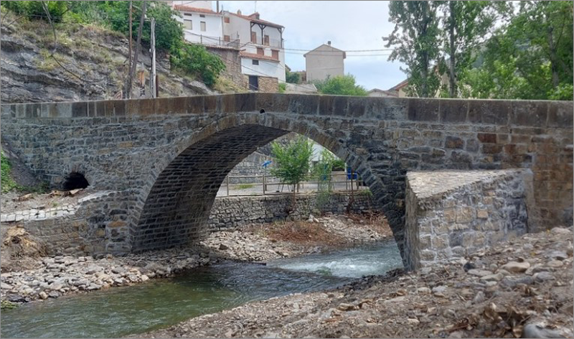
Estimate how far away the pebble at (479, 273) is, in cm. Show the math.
Endpoints: (467, 271), (490, 274)
Actual span ≈ 24.6 cm
Span in the image = √((490 - 467)² + (274 - 271)²) = 23 px
Focal length ≈ 600 px
Distance = focal length · actual span / span in the image = 600 · 24.6 / 23 = 641.7 cm
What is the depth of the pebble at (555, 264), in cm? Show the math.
Endpoints: (546, 265), (563, 263)
Actual span ≈ 17.1 cm
Span in the image = √((563 - 546)² + (265 - 263)²) = 17 px
Distance = focal length · actual span / span in the image = 600 · 17.1 / 17 = 603.5 cm
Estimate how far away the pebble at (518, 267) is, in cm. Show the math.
Endpoints: (502, 266), (530, 267)
Actual span ≈ 27.9 cm
Span in the image = √((530 - 502)² + (267 - 266)²) = 28 px
Distance = focal length · actual span / span in the image = 600 · 27.9 / 28 = 597.9 cm
